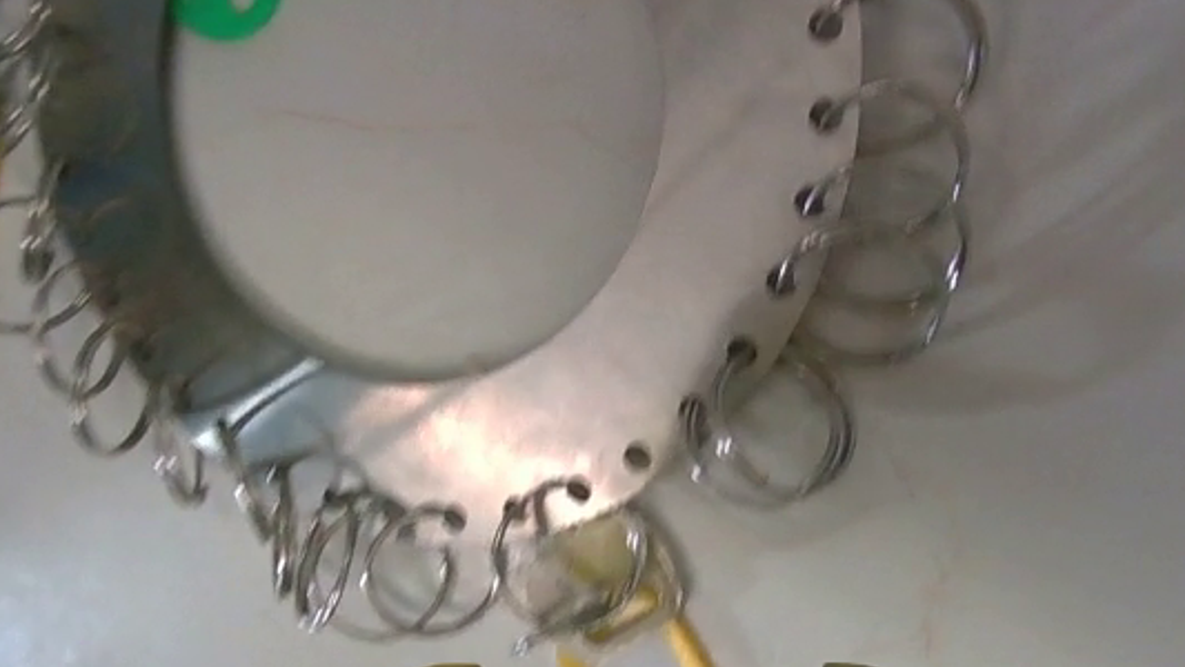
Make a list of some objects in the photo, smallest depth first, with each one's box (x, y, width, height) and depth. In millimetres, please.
silver key ring: [796, 205, 176, 162]; 123 mm
silver key ring: [796, 78, 176, 158]; 123 mm
silver key ring: [683, 347, 173, 162]; 133 mm
silver key ring: [578, 505, 109, 149]; 139 mm
silver key ring: [505, 507, 146, 149]; 141 mm
silver key ring: [362, 505, 138, 133]; 153 mm
silver key ring: [18, 160, 49, 122]; 156 mm
silver key ring: [293, 496, 69, 138]; 157 mm
silver key ring: [151, 382, 58, 127]; 158 mm
silver key ring: [29, 262, 84, 136]; 159 mm
silver key ring: [71, 320, 80, 138]; 159 mm

